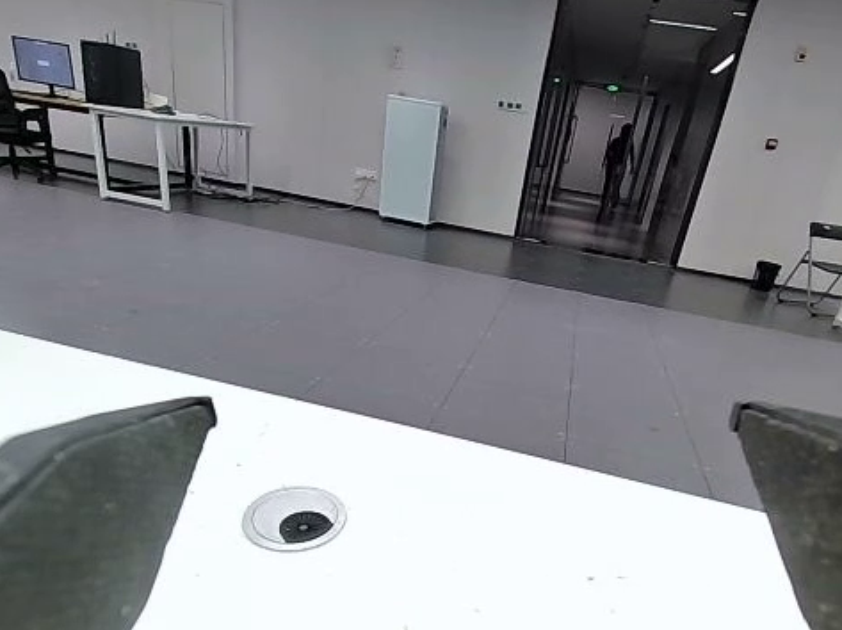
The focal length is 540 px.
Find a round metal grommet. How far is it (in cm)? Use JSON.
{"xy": [287, 518], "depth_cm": 32.1}
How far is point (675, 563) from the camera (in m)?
0.341
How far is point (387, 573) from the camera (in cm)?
29.5
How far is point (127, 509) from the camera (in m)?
0.075
